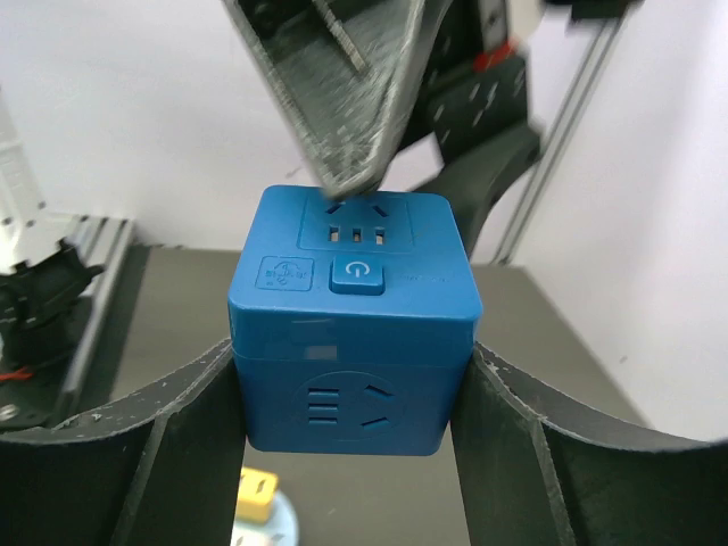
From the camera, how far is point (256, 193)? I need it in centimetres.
78.2 cm
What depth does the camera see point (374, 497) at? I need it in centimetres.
46.2 cm
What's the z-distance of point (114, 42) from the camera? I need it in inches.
23.9 in
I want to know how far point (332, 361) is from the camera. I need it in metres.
0.107 m
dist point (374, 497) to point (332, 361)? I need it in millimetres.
413 mm
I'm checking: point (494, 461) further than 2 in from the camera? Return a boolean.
true
